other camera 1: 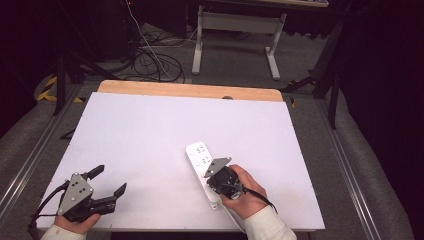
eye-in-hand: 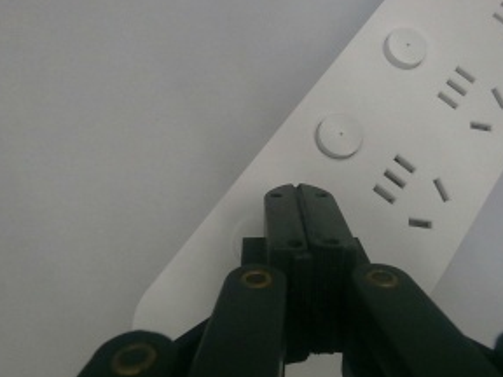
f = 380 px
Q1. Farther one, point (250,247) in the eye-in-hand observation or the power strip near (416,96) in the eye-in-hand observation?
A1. Of the pair point (250,247) in the eye-in-hand observation and the power strip near (416,96) in the eye-in-hand observation, the one farther out is the power strip near (416,96) in the eye-in-hand observation.

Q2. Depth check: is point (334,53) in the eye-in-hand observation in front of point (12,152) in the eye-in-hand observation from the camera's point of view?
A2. no

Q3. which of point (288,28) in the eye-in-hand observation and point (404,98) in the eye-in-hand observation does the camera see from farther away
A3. Of point (288,28) in the eye-in-hand observation and point (404,98) in the eye-in-hand observation, the one sitting further away is point (288,28) in the eye-in-hand observation.

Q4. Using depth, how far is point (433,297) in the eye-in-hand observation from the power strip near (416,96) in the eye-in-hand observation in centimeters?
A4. The 3D distance between point (433,297) in the eye-in-hand observation and the power strip near (416,96) in the eye-in-hand observation comes to 8 centimetres.

